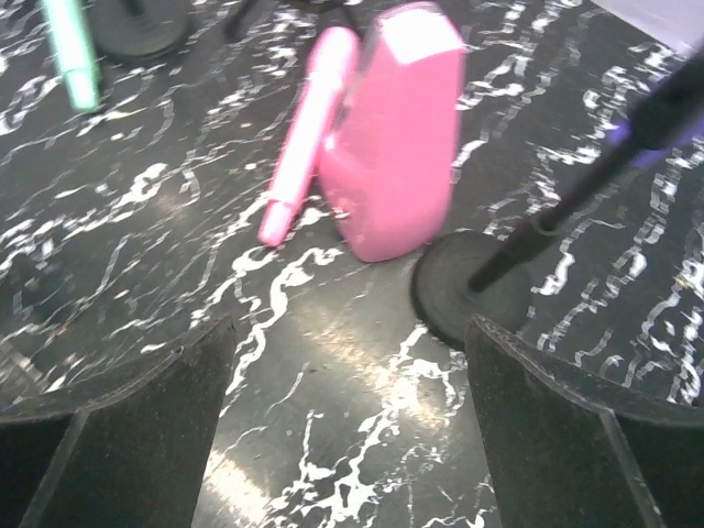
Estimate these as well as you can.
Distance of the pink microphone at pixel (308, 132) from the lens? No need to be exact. ~0.40 m
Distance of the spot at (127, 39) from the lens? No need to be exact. ~0.44 m
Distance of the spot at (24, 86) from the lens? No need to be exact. ~0.43 m
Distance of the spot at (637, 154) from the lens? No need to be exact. ~0.18 m
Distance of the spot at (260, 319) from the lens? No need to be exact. ~0.37 m
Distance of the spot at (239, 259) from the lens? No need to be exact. ~0.39 m
